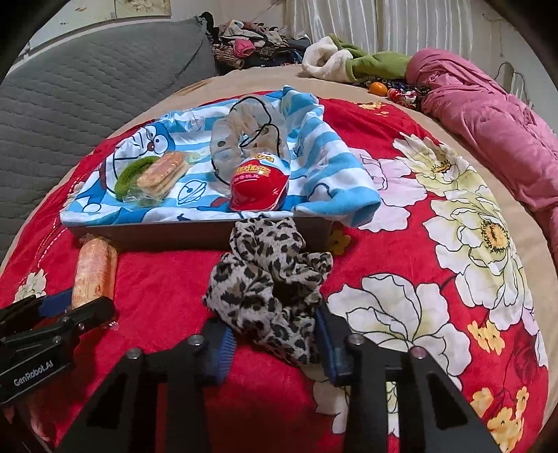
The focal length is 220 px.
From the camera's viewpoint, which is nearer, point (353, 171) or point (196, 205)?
point (353, 171)

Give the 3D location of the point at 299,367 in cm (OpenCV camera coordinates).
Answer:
(1.2, 6.7, 10.1)

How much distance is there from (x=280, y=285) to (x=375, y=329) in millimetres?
69

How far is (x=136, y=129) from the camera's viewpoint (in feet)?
1.403

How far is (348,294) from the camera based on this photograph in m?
0.131

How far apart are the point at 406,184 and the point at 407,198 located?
30mm

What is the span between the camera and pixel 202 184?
0.226 metres

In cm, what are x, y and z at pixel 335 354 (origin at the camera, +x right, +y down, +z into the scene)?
(2.2, 4.2, 7.1)

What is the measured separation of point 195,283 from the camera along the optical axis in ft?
0.472

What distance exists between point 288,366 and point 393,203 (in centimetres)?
16.4

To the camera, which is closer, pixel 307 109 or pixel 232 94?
pixel 307 109

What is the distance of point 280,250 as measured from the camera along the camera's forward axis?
0.103 meters

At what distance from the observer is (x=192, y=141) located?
30.1 cm

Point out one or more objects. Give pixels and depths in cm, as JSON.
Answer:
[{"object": "towel-lined tray", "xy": [174, 232], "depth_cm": 15.6}, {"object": "leopard scrunchie", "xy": [269, 279], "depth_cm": 9.8}]

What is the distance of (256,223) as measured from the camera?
0.117 meters

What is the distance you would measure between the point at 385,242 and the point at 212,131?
0.196 meters

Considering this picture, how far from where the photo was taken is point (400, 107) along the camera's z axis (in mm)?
430

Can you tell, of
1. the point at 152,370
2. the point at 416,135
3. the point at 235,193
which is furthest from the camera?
the point at 416,135
